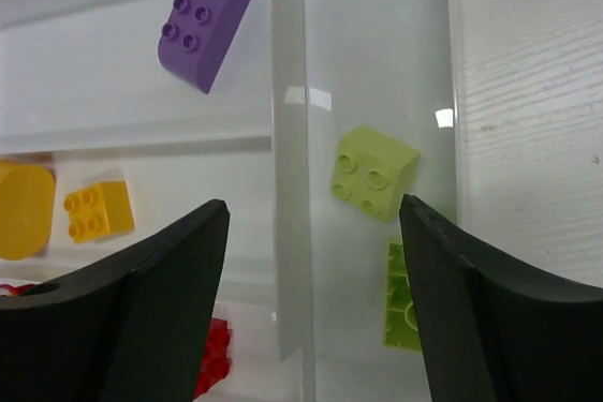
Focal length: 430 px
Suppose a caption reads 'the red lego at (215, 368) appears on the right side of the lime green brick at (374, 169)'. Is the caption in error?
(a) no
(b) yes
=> b
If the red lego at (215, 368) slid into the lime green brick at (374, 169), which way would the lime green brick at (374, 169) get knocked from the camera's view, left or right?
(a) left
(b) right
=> b
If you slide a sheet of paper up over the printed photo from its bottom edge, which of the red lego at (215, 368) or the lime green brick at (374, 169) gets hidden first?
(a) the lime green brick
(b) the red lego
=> b
